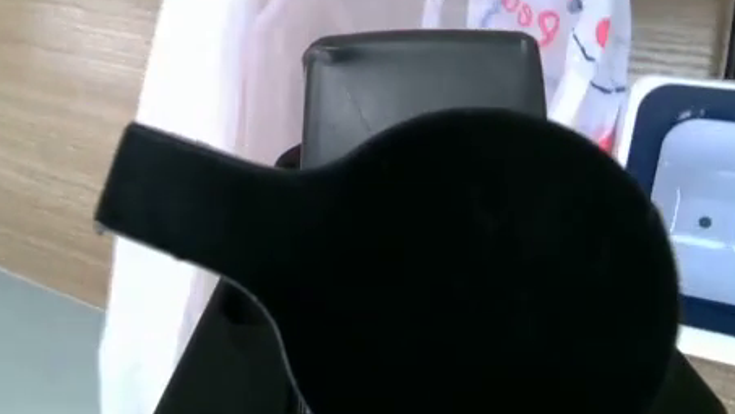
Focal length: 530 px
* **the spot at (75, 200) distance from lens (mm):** 376
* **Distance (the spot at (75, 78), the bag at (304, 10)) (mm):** 204
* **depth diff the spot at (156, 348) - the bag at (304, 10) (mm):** -103
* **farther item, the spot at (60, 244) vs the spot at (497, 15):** spot at (60, 244)
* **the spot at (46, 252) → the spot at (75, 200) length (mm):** 45
